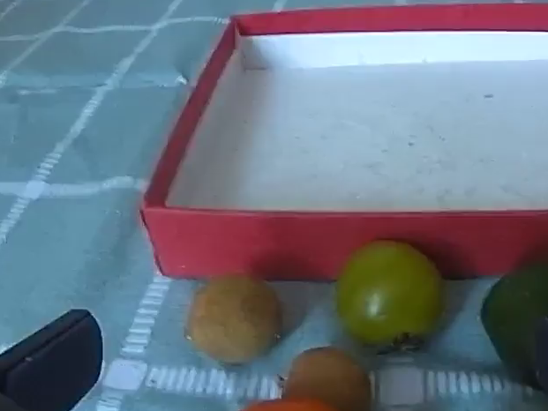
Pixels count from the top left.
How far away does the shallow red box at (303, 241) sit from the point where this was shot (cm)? approx. 22.0 centimeters
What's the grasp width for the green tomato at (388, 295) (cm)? approx. 3.5 centimeters
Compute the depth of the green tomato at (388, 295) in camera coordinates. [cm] approx. 19.7 centimeters
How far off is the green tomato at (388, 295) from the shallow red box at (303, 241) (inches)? approx. 1.5 inches
